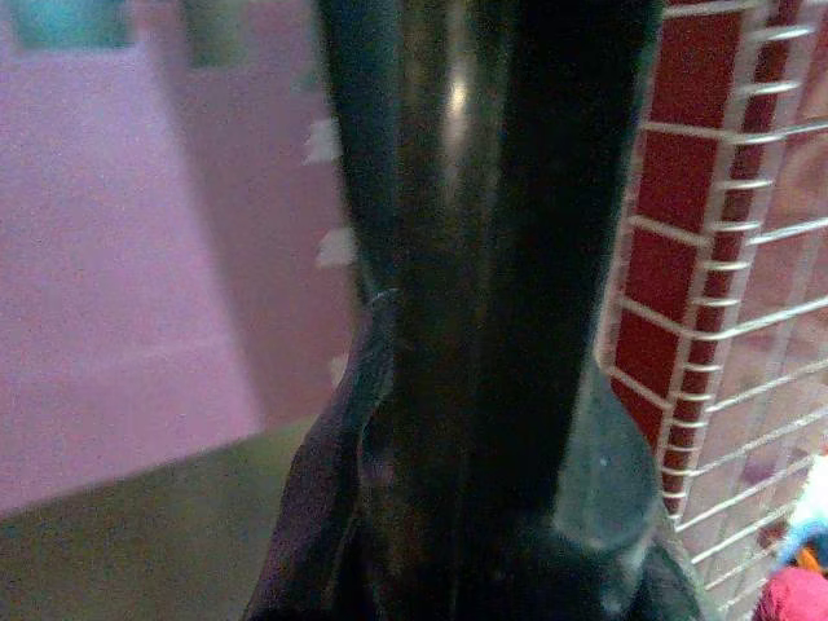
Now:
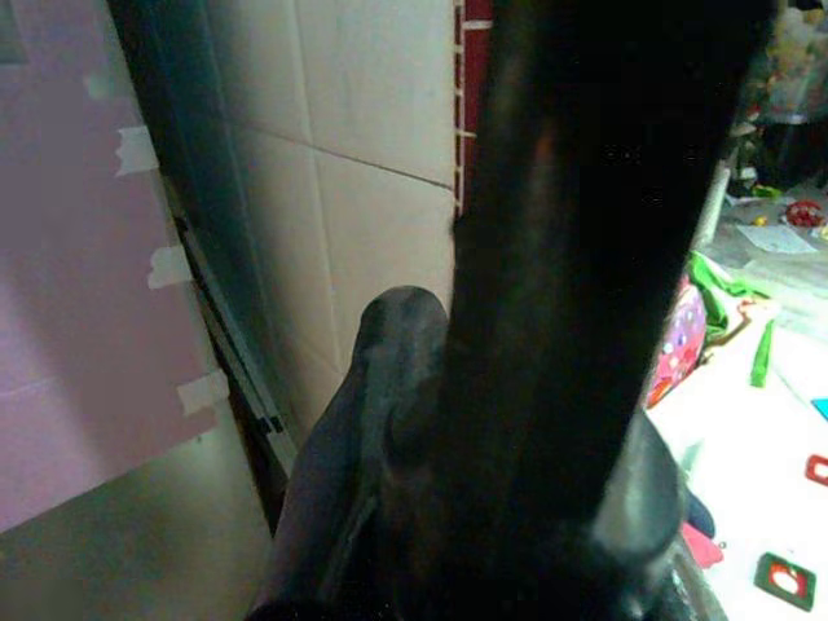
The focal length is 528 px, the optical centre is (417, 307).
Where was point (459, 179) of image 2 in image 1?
hidden
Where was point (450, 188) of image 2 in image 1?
hidden
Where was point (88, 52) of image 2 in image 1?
[295, 58]
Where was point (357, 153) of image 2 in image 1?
hidden
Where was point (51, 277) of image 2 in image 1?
[243, 248]
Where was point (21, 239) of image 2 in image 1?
[226, 214]
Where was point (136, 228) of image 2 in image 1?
[313, 211]
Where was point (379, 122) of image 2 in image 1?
hidden
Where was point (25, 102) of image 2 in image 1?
[244, 100]
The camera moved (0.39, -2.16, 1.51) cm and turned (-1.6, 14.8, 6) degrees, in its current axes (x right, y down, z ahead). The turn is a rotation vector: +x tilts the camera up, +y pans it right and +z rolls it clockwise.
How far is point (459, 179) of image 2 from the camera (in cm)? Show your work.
Match in image 1: hidden, so can't triangulate
Depth by eye: about 31.2 cm
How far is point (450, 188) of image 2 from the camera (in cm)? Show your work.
Match in image 1: hidden, so can't triangulate
Depth by eye: about 32.3 cm
